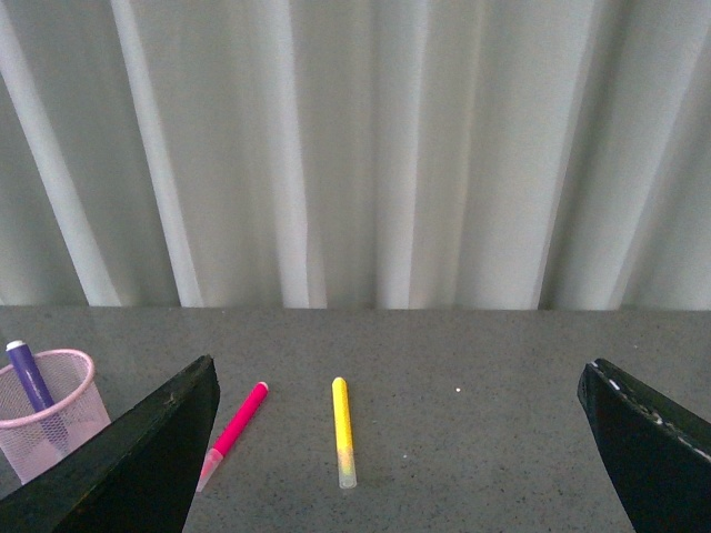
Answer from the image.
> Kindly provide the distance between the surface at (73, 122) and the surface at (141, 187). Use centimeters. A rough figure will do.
11 cm
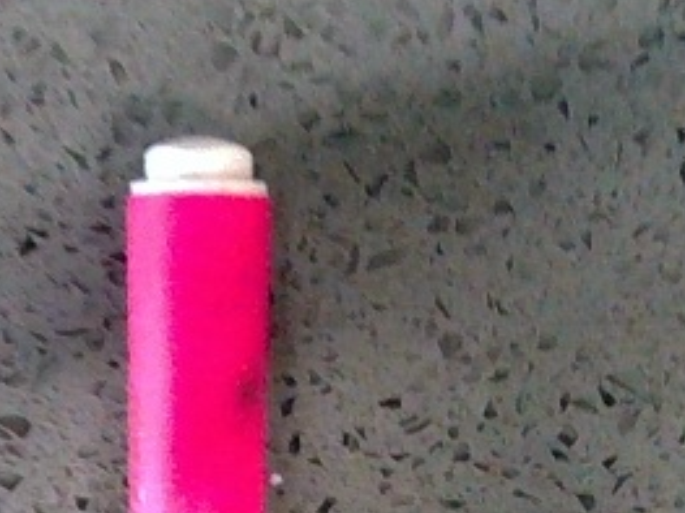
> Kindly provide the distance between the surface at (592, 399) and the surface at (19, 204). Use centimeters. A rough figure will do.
7 cm
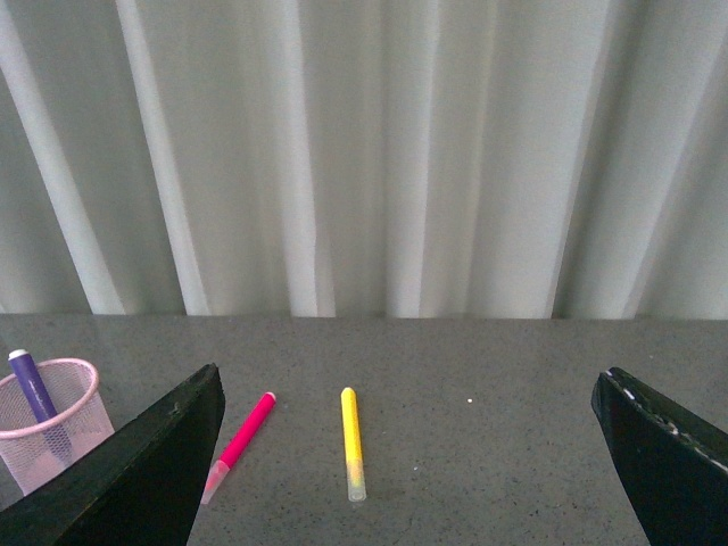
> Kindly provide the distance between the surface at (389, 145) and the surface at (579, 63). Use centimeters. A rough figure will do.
22 cm
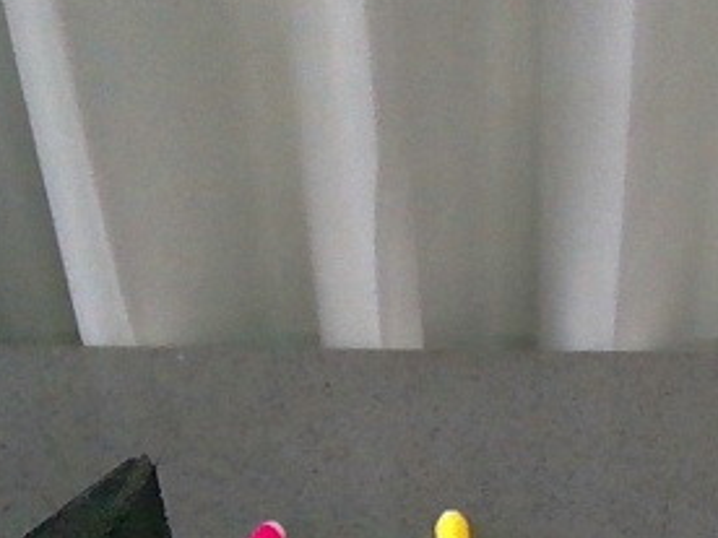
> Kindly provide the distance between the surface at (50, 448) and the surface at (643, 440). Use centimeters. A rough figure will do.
32 cm
